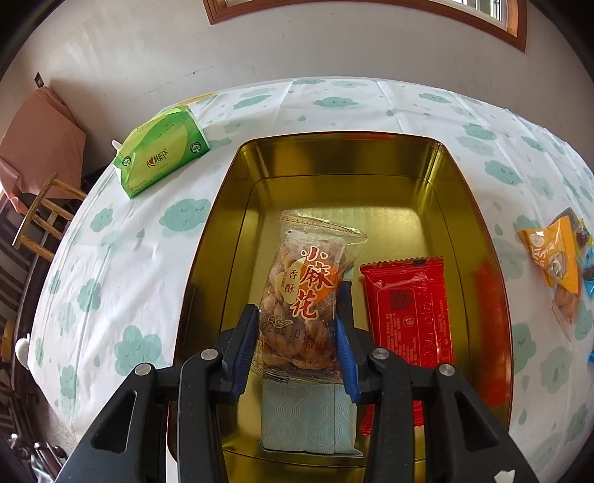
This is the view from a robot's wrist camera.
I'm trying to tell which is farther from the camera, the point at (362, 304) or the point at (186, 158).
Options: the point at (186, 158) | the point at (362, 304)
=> the point at (186, 158)
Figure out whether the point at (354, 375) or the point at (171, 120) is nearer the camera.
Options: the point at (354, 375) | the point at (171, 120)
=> the point at (354, 375)
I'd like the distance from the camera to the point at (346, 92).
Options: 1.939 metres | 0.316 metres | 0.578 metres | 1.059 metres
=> 0.316 metres
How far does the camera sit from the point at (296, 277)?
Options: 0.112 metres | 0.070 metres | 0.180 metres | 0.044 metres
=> 0.112 metres
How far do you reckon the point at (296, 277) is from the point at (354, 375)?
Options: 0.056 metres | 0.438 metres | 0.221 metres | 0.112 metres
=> 0.056 metres
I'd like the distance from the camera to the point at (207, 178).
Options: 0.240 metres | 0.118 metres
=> 0.240 metres
